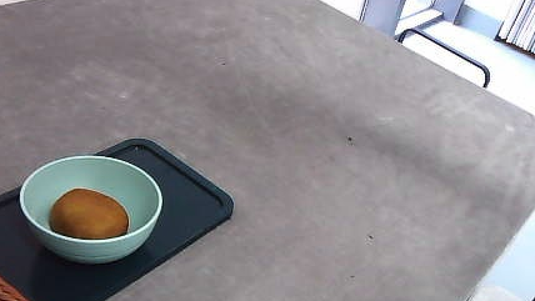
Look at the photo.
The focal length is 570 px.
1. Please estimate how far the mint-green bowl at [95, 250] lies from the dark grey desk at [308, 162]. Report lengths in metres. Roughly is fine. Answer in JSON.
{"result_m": 0.33}
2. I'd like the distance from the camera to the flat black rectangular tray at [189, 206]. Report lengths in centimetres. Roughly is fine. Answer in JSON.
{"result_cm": 62}
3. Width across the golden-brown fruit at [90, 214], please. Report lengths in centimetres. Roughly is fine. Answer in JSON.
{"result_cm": 7}
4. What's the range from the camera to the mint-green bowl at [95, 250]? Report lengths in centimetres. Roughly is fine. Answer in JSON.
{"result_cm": 50}
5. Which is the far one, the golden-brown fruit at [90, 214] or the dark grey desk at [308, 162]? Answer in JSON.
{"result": "dark grey desk"}
